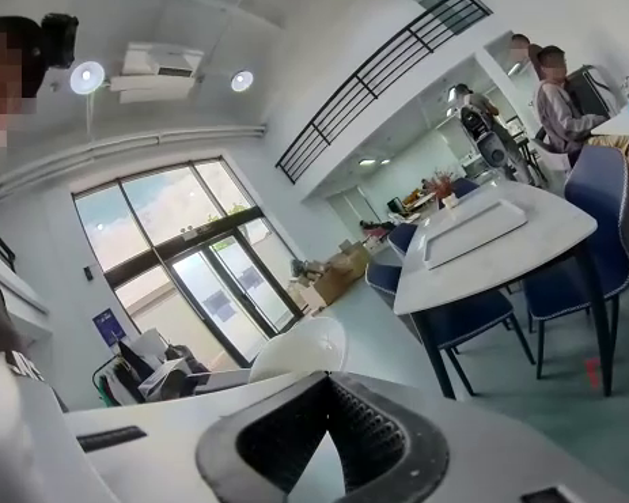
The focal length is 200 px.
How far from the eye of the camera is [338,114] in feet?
13.611

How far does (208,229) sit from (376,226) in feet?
15.796

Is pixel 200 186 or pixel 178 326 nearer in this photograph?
pixel 178 326

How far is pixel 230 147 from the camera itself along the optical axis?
15.292 ft

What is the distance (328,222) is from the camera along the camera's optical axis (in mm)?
5552

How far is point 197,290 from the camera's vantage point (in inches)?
128.98

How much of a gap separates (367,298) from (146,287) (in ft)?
11.893

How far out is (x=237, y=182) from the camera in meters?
4.729

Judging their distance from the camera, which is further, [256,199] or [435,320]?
[256,199]

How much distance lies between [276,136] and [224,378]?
5869 millimetres

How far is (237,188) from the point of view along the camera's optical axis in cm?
470.7

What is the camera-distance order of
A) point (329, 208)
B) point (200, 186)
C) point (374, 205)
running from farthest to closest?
point (374, 205) > point (329, 208) > point (200, 186)

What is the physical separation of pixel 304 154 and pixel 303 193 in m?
1.022

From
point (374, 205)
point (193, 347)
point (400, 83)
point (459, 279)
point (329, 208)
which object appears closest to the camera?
point (459, 279)

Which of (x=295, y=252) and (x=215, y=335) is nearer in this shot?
(x=215, y=335)

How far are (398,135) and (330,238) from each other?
3238 millimetres

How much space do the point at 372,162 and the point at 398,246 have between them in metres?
5.390

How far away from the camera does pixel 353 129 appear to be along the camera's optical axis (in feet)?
13.663

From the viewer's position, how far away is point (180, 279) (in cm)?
315.5

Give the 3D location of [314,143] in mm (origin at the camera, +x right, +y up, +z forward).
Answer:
(-21, 2589, 4711)

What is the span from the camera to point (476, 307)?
2.331 ft

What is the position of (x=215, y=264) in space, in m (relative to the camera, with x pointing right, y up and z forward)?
(-1.838, -0.216, 3.647)

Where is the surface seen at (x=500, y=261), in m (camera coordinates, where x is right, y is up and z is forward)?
(0.483, -0.016, 0.421)
